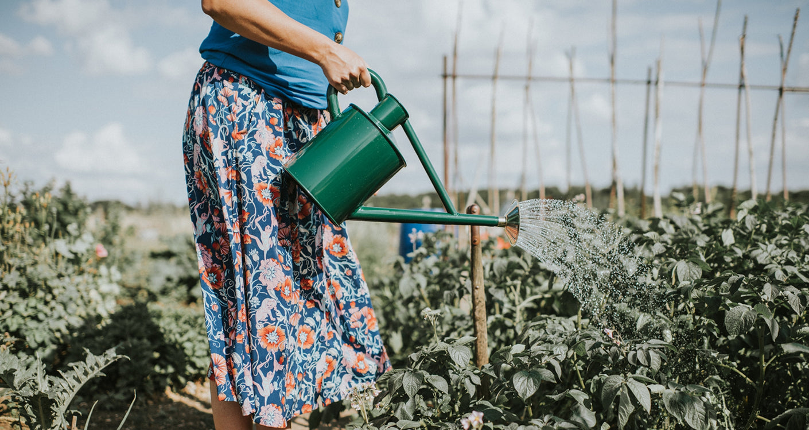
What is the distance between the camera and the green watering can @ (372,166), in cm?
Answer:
around 154 cm
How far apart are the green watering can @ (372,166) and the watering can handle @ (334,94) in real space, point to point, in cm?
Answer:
around 23 cm
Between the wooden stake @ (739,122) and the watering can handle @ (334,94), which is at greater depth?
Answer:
the wooden stake
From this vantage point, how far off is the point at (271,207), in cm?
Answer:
around 164 cm
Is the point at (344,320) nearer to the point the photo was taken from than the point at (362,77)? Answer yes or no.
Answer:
no
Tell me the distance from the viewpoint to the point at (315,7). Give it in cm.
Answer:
around 169 cm
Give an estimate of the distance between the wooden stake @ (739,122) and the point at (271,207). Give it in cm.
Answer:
around 376 cm
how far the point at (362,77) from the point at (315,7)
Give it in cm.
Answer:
around 32 cm
